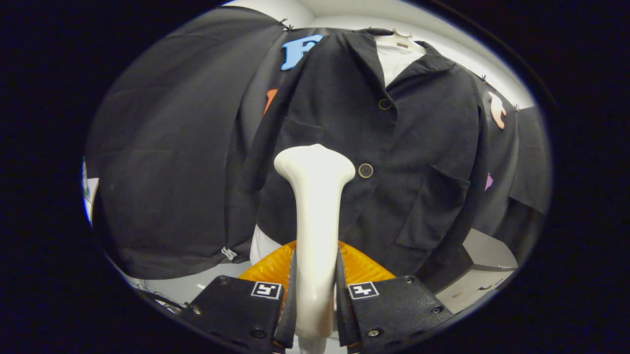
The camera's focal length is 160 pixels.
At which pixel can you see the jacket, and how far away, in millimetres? [344, 123], 223 mm
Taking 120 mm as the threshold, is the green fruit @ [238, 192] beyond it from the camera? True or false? No green fruit in this image.
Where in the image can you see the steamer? [315, 206]
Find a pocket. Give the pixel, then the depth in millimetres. [433, 206], 190 mm
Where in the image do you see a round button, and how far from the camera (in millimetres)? [365, 171], 214 mm
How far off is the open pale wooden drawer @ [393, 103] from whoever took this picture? No open pale wooden drawer visible.
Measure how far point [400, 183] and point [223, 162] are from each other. 831 mm.
